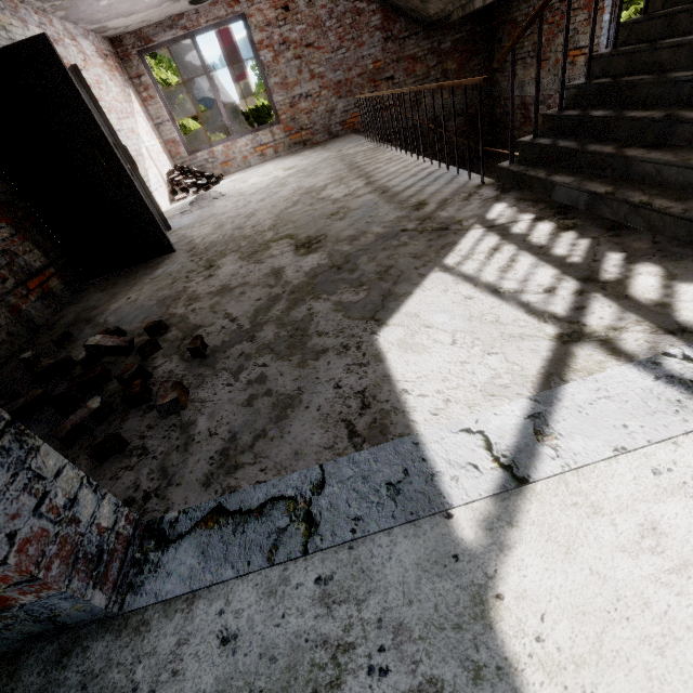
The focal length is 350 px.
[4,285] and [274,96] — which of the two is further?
[274,96]

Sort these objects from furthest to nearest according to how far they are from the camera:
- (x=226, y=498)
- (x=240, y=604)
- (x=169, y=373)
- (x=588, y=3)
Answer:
(x=588, y=3)
(x=169, y=373)
(x=226, y=498)
(x=240, y=604)

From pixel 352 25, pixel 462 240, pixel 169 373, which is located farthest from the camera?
pixel 352 25

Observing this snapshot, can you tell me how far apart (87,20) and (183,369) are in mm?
8263

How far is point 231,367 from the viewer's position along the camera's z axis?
6.51 feet

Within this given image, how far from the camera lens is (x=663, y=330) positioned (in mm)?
1354

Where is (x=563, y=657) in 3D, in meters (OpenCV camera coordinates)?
(0.47, 0.68, 0.75)

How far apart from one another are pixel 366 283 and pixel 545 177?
1588 millimetres

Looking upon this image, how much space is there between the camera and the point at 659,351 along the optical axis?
4.22 ft

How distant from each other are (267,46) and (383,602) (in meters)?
10.7

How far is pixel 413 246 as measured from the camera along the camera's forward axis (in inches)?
102

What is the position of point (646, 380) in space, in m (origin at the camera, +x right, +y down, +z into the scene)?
(1.05, 0.12, 1.21)

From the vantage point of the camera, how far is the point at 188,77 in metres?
70.4

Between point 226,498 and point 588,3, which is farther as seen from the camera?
point 588,3

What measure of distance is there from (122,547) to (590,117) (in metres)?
3.66

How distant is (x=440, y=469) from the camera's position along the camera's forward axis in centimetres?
116

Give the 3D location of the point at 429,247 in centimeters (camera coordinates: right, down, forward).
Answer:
(60, -72, 251)

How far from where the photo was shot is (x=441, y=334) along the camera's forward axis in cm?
171

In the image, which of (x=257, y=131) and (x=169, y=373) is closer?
(x=169, y=373)

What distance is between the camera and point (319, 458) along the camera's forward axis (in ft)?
4.35

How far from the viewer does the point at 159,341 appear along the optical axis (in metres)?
2.51

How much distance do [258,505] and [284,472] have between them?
0.14 m

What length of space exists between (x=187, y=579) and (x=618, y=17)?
169 inches
